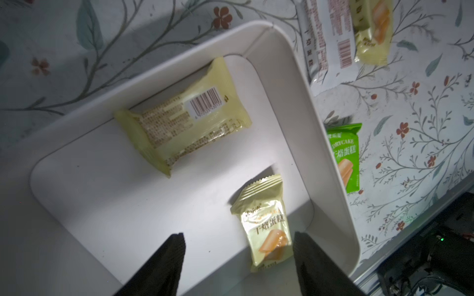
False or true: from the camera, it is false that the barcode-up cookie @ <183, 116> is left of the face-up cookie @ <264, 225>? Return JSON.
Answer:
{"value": "false"}
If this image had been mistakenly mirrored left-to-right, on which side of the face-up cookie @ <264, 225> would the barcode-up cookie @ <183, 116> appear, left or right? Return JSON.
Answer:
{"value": "right"}
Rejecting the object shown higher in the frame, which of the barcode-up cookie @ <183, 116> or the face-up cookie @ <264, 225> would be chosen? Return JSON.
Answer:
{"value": "the face-up cookie"}
